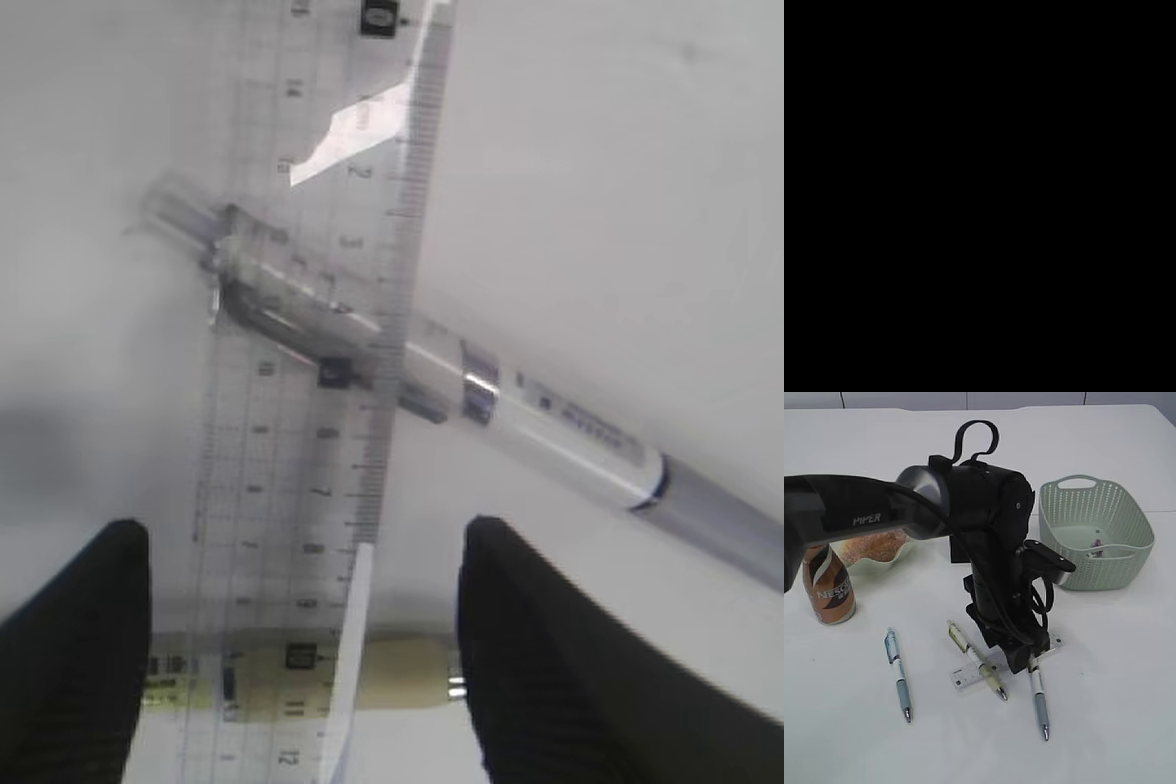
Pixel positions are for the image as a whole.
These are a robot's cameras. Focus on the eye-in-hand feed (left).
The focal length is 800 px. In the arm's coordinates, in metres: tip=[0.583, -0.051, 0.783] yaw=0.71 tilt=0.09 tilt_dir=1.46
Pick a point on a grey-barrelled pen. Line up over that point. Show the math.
Grey-barrelled pen: at (553, 432)
Going straight down, the gripper lands at: (300, 527)
Gap right in the image ≈ 0.040 m
Gap up in the image ≈ 0.018 m
Image right, in the arm's axes = (cos(yaw), sin(yaw)) = (cos(0.71), sin(0.71)) = (0.758, 0.652)
Image up, in the arm's axes = (-sin(yaw), cos(yaw)) = (-0.652, 0.758)
Move = gap right × image right + gap up × image up = 0.040 × (0.758, 0.652) + 0.018 × (-0.652, 0.758) = (0.019, 0.040) m
New position = tip + move = (0.583, -0.051) + (0.019, 0.040) = (0.602, -0.011) m
Length of the move = √(0.019² + 0.040²) = 0.044 m
Lined up already (within 0.02 m)? 0.044 ≥ 0.02, so no
